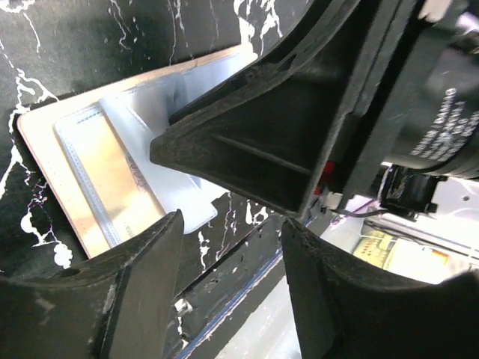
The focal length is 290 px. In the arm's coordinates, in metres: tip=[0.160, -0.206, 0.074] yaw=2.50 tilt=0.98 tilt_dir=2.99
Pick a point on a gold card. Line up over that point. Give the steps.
Gold card: at (113, 179)
Going straight down, the gripper lands at: (160, 188)
Error right in the picture ≈ -0.028 m
Error up in the picture ≈ 0.015 m
Picture right, in the arm's axes = (cos(yaw), sin(yaw)) = (cos(2.50), sin(2.50)) = (-0.801, 0.598)
Picture up, in the arm's axes = (-sin(yaw), cos(yaw)) = (-0.598, -0.801)
Move = error right × picture right + error up × picture up = -0.028 × (-0.801, 0.598) + 0.015 × (-0.598, -0.801) = (0.013, -0.029) m
Target = tip + move = (0.160, -0.206) + (0.013, -0.029) = (0.173, -0.235) m
Length of the move = √(0.013² + (-0.029)²) = 0.032 m
Lined up to begin with (within 0.02 m)? 0.032 ≥ 0.02, so no
